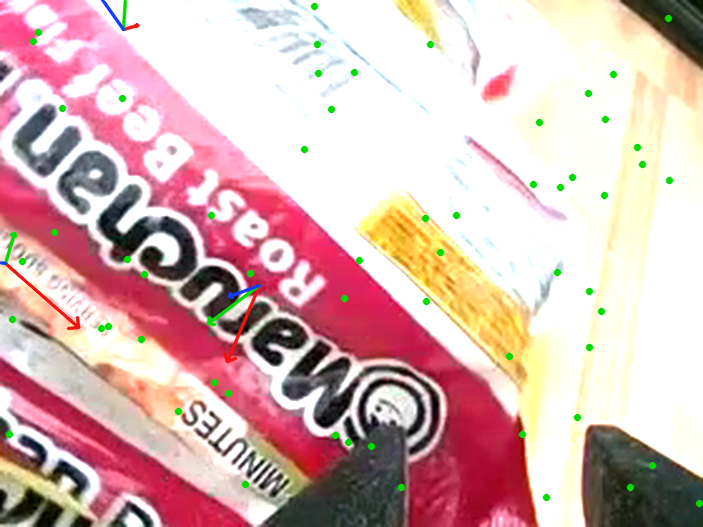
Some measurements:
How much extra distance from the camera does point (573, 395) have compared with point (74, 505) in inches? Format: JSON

{"value_in": 5.8}

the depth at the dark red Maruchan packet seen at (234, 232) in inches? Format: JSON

{"value_in": 4.8}

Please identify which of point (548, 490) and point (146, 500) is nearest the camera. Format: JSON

{"value": "point (146, 500)"}

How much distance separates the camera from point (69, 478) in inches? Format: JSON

{"value_in": 6.0}

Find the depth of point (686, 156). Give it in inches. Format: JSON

{"value_in": 18.0}

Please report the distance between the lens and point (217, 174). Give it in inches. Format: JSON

{"value_in": 4.7}

